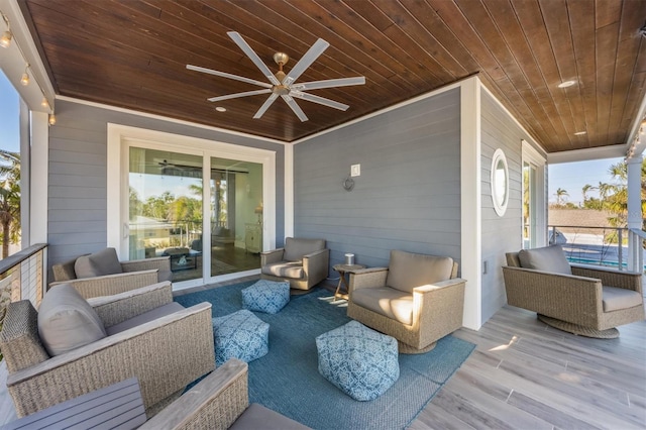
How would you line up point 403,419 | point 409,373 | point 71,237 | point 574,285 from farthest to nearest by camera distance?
point 71,237
point 574,285
point 409,373
point 403,419

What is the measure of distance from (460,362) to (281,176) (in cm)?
428

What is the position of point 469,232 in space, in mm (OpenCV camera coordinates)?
(1586, 191, 2752)

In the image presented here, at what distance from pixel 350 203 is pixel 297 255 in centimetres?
130

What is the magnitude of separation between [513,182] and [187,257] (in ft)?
17.4

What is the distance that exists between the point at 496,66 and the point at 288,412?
11.6 feet

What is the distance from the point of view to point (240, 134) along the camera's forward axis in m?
4.74

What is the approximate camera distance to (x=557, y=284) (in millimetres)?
2637

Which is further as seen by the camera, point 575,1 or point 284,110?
point 284,110

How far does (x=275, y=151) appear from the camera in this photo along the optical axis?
5223mm

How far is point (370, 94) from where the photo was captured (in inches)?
127

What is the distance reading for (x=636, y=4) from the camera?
5.89ft

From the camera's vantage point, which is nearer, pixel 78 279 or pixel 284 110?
pixel 78 279

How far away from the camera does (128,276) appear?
8.73 feet

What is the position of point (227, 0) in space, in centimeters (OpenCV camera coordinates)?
(-67, -151, 179)

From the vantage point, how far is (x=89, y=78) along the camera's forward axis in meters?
2.80

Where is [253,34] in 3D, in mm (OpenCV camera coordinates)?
(-581, -1514, 2141)

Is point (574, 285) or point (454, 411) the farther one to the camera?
point (574, 285)

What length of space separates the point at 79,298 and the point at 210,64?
229 centimetres

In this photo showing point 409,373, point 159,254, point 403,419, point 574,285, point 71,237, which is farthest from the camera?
point 159,254

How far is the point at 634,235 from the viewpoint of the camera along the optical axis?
164 inches

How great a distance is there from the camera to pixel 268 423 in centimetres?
104

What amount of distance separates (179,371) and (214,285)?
2.84 metres
